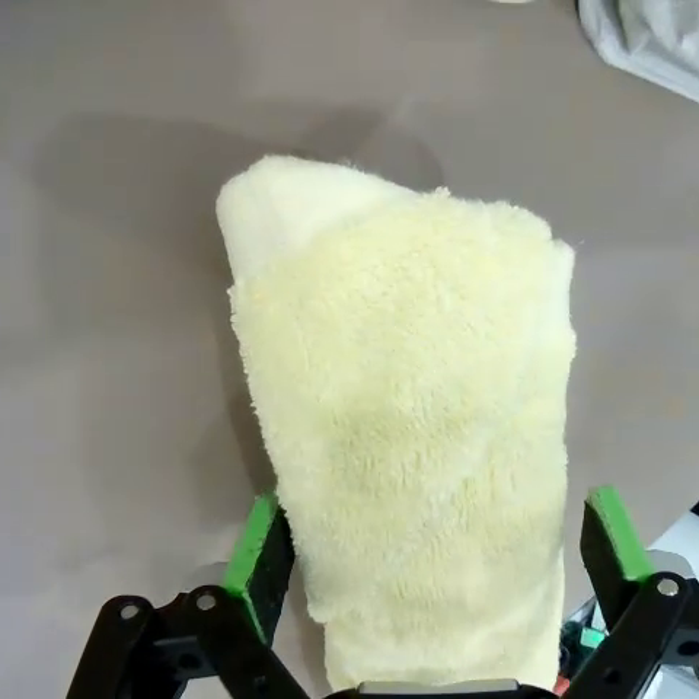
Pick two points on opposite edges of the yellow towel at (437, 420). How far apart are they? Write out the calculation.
Physical span ≈ 6.9 cm
Edges: (259, 423), (565, 419)
Span in the image = sqrt((565 - 259)^2 + (423 - 419)^2) = 306 px
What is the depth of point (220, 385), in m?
0.136
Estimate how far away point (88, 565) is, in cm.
11.8
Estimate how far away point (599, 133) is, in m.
0.213
